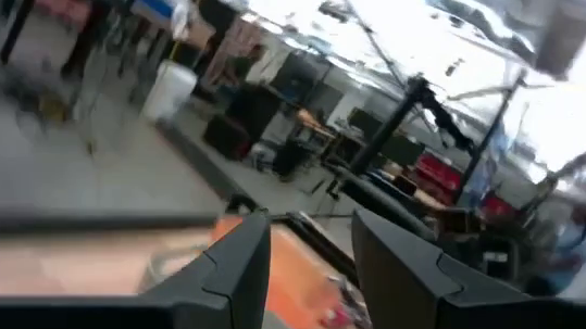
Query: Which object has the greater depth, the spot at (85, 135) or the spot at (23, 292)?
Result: spot at (85, 135)
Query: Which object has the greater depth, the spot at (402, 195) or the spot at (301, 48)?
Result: spot at (301, 48)
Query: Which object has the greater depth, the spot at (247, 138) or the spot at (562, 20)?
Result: spot at (247, 138)
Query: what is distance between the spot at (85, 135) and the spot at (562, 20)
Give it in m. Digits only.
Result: 3.93
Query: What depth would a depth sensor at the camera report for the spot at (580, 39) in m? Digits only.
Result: 2.84
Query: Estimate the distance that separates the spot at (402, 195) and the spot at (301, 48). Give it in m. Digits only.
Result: 3.70
